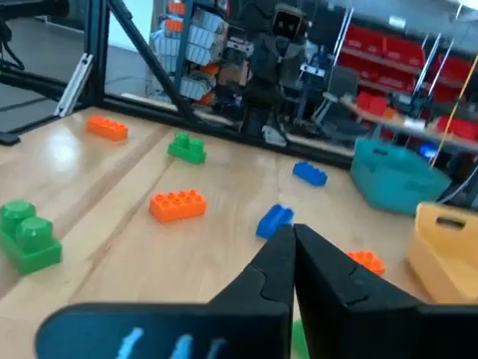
Prompt: Camera view: the orange-red block at x=175, y=205 left or right of the gripper?
Response: Left.

Prompt: Please say distance from gripper finger tip until the blue studded plastic brick at x=280, y=214.
Response: Approximately 12.7 inches.

Prompt: How far in front of the tool tip does the green block at x=23, y=230 sit along the tool axis, ignoring sideways offset?
Response: Approximately 5.4 inches.

Prompt: How much farther forward along the gripper's axis is the orange-red block at x=175, y=205 than the fingertips?
Response: Approximately 10.0 inches.

Prompt: Does the green block at x=23, y=230 appear on the left or right relative to the tool tip?
Response: Left.

